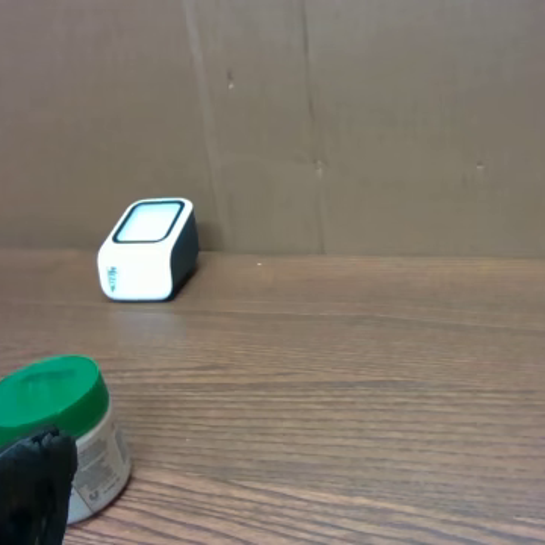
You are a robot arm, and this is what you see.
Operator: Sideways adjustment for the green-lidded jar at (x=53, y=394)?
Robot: Left 16.1 centimetres.
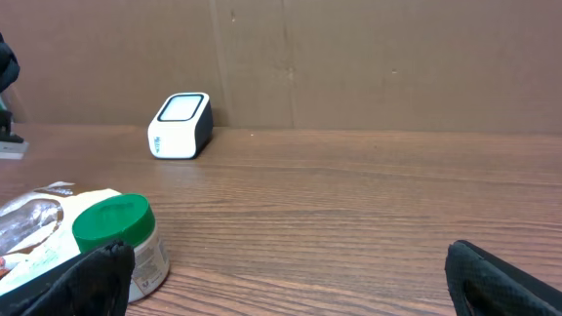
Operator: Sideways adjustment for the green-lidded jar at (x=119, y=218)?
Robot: Left 16.1 centimetres.
